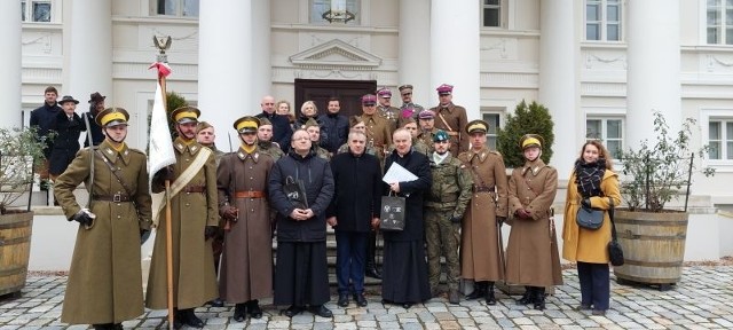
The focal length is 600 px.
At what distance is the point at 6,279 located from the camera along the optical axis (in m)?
7.00

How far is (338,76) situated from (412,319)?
8.21 m

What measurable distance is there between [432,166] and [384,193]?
2.08 feet

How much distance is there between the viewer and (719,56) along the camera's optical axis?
47.4 ft

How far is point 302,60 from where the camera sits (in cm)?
1336

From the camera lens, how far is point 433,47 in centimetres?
955

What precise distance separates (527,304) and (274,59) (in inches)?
336

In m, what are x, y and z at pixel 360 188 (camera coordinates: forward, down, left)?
(6.67, 0.26, 0.07)

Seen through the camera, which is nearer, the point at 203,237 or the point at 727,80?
the point at 203,237

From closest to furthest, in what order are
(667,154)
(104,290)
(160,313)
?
(104,290)
(160,313)
(667,154)

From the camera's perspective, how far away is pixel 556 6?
13.7 metres

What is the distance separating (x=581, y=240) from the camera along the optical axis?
6547 millimetres

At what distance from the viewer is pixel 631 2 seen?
10117mm

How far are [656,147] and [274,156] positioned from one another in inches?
214

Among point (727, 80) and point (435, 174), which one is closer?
point (435, 174)

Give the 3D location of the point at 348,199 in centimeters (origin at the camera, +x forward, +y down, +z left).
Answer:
(667, 39, 20)

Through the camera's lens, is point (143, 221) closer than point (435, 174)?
Yes

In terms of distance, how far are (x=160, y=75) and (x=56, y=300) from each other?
3330 mm

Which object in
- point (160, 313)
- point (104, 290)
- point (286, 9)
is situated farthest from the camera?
point (286, 9)

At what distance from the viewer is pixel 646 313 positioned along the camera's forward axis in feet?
21.8

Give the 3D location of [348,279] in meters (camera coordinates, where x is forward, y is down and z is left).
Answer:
(6.85, 1.31, 0.20)

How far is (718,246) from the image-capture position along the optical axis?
10266mm

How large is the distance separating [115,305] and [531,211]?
430 cm
